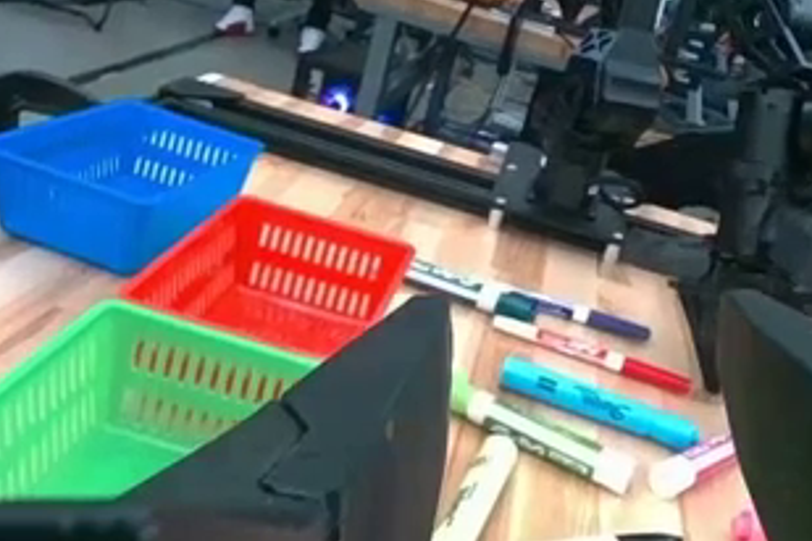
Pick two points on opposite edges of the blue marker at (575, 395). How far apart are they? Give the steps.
Real size ≈ 12.2 cm
Edges: (503, 370), (698, 440)
Size in the image = √((698 − 503)² + (440 − 370)²) = 207 px
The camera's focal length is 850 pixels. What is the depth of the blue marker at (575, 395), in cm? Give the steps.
Distance from the camera = focal length × real size / size in the image = 850 × 12.2 / 207 = 50.1 cm
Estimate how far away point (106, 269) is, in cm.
50.8
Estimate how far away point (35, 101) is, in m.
0.646
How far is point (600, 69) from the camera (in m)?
0.712
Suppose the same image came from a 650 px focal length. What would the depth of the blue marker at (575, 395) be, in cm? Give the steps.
Distance from the camera = focal length × real size / size in the image = 650 × 12.2 / 207 = 38.3 cm
